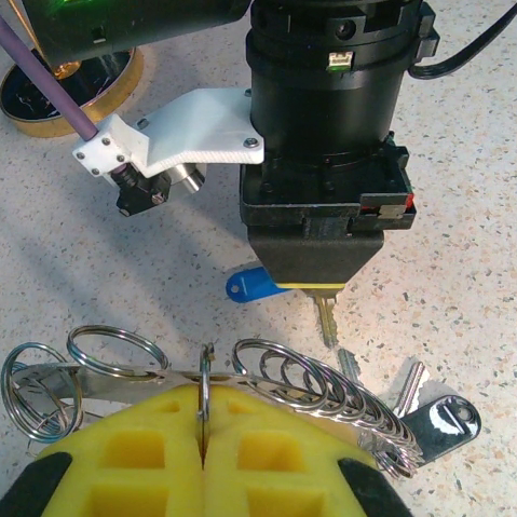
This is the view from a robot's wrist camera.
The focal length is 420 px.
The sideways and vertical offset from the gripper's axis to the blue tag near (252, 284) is 2.8 cm to the right and 5.9 cm down.
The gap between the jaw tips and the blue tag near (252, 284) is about 16.8 cm.
